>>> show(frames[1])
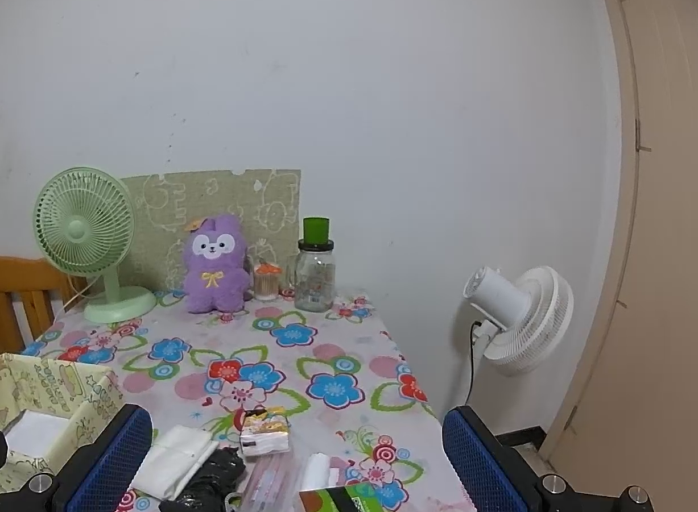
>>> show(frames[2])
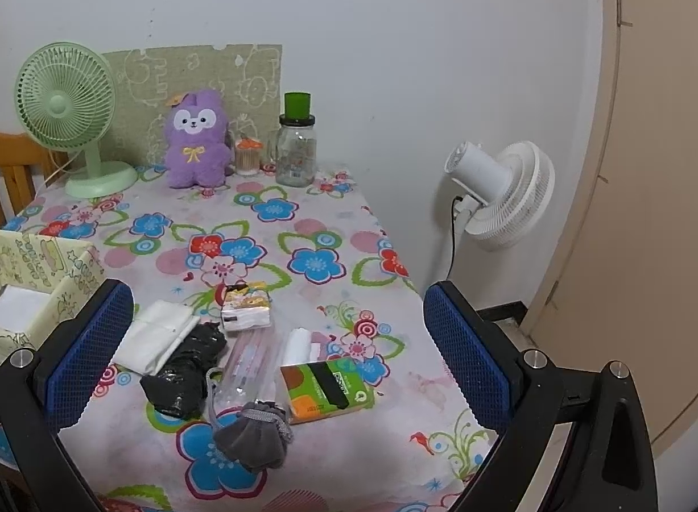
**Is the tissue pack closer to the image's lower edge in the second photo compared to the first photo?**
no

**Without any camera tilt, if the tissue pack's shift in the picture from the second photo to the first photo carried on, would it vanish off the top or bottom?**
bottom

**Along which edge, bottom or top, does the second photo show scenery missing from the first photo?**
bottom

